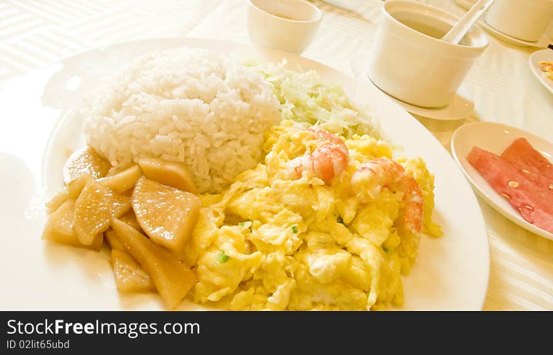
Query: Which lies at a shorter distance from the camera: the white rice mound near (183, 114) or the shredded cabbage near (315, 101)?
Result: the white rice mound
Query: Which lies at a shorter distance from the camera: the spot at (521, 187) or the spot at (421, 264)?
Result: the spot at (421, 264)
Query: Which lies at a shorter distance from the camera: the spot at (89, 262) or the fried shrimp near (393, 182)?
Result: the spot at (89, 262)
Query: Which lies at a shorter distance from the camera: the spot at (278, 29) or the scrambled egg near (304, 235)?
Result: the scrambled egg near (304, 235)
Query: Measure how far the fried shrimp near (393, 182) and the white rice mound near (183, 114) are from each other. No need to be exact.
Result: roughly 13 cm
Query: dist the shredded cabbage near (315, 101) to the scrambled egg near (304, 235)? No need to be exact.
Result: roughly 14 cm
